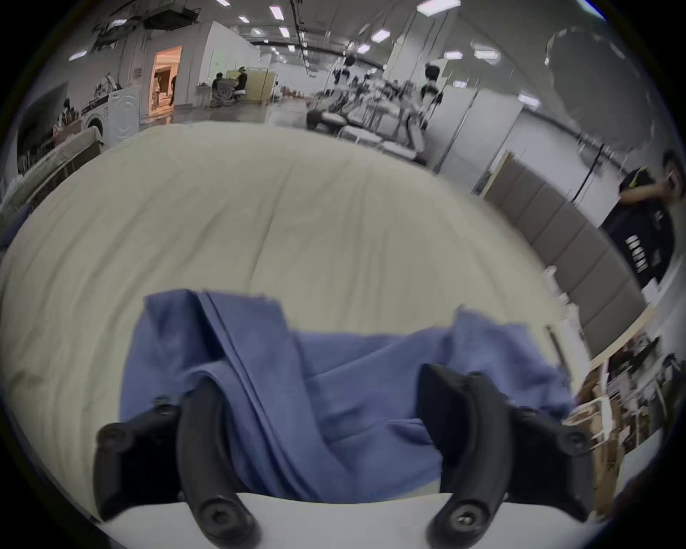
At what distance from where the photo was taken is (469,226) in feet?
1.630

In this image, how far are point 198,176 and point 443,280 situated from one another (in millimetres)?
433

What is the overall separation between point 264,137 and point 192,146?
0.230 metres

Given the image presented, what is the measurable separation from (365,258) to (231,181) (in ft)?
0.821

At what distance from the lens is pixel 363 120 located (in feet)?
12.809

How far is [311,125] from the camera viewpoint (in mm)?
2922

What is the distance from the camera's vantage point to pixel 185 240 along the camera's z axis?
0.175 meters

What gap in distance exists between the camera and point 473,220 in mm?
563

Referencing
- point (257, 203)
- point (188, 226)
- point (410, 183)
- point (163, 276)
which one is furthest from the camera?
point (410, 183)

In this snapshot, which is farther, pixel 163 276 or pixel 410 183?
pixel 410 183

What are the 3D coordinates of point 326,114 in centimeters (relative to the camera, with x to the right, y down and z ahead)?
(-30.0, -277.7, 279.2)

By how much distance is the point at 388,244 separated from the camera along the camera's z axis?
0.926 feet

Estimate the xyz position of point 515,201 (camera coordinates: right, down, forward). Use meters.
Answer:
(0.945, -0.405, 0.800)

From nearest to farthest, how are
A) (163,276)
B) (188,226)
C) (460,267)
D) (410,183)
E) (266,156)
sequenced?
(163,276) < (188,226) < (460,267) < (266,156) < (410,183)

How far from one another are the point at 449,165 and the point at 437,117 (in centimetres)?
125.7

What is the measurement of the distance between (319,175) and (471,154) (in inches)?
121.25

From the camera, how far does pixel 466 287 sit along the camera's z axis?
0.280m

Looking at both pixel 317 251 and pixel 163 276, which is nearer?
pixel 163 276

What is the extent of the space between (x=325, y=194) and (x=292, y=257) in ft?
0.550

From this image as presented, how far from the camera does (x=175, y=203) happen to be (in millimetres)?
205

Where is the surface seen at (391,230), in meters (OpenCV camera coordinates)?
(0.077, -0.073, 0.314)

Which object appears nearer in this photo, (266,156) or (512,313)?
(512,313)

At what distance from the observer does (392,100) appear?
1867 millimetres
